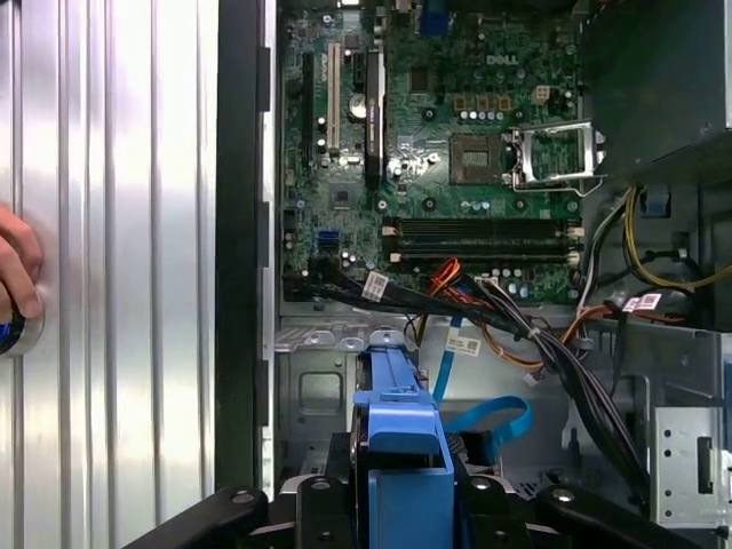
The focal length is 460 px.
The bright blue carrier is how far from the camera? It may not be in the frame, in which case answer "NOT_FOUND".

It's roughly 11.4 centimeters from the lens.

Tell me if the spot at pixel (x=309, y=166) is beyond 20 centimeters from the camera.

Yes

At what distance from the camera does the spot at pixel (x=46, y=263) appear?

The depth is 38.7 centimeters.

